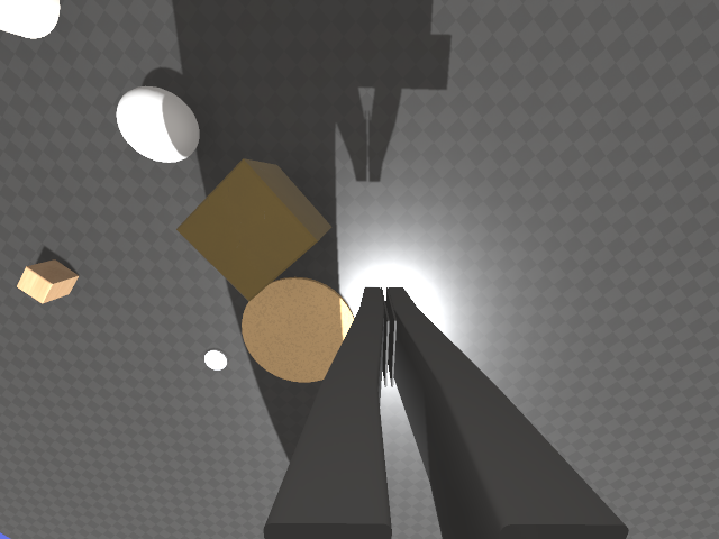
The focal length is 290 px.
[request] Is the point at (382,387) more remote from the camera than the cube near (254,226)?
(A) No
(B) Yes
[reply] B
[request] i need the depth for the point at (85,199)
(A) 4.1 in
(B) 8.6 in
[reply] B
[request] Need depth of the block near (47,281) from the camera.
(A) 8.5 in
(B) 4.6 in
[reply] A
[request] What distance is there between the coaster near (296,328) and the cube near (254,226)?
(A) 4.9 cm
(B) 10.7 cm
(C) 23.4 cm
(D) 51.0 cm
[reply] B
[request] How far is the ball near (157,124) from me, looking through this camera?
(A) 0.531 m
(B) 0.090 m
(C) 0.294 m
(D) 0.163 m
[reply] D
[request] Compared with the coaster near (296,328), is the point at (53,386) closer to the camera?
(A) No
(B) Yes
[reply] A
